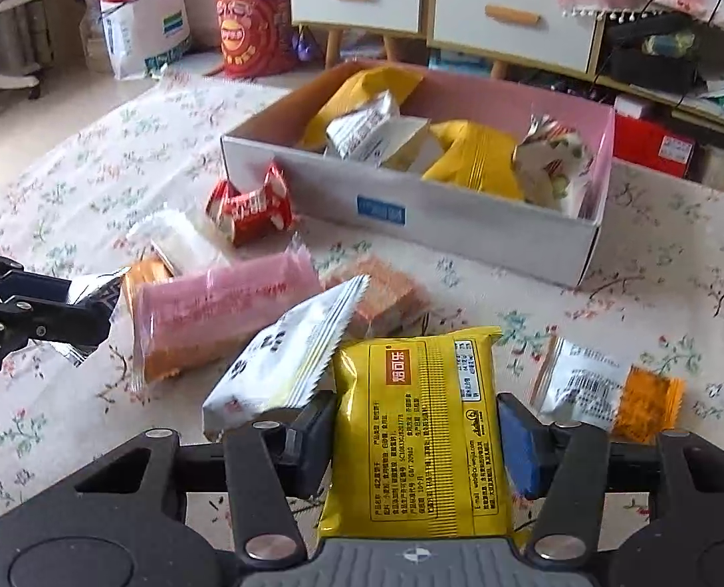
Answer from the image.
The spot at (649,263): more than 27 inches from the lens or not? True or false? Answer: false
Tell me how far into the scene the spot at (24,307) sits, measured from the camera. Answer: roughly 6.9 inches
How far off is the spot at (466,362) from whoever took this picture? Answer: roughly 4.8 inches
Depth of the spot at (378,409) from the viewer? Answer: roughly 4.7 inches
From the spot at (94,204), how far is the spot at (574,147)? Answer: roughly 14.3 inches
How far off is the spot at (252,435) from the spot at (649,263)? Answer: roughly 11.3 inches
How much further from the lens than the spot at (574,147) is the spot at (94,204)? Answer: roughly 3.1 inches
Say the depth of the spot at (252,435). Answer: roughly 3.6 inches
